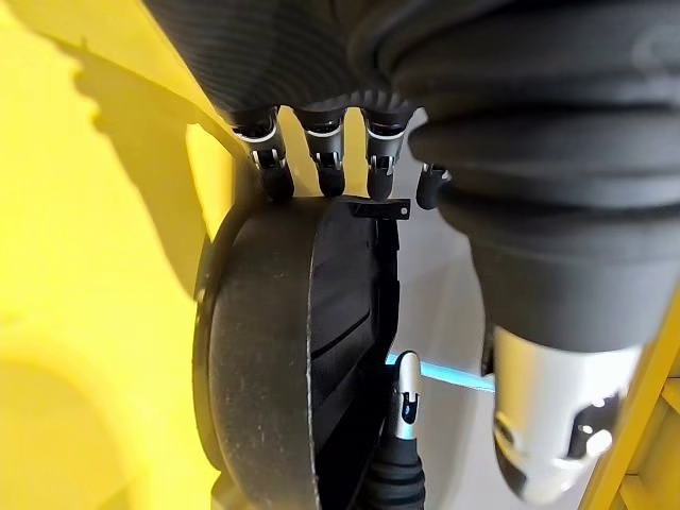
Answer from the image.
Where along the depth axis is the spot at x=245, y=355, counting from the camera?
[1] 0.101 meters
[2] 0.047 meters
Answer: [1] 0.101 meters
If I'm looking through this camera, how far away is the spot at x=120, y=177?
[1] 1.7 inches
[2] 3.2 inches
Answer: [2] 3.2 inches
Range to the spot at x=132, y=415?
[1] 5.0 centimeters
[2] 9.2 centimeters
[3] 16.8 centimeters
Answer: [2] 9.2 centimeters
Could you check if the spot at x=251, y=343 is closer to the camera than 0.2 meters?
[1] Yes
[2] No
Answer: [1] Yes
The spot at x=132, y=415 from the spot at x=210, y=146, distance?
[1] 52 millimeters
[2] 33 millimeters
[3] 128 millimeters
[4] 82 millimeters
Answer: [4] 82 millimeters
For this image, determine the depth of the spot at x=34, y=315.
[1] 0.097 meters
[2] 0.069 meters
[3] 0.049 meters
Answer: [2] 0.069 meters
